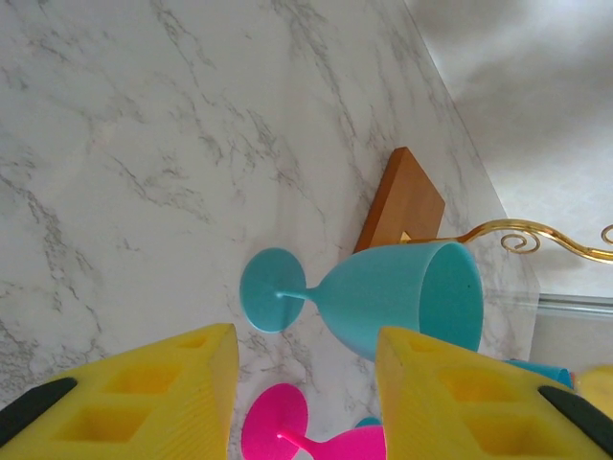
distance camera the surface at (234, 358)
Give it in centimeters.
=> Roughly 8.9 centimeters.
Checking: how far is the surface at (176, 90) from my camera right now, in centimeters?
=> Roughly 28.1 centimeters.
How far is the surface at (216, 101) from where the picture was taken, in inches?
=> Roughly 12.0 inches.
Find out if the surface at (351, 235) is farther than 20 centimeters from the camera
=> Yes.
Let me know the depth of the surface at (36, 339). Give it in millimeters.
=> Roughly 214 millimeters.
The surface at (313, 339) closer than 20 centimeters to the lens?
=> No.
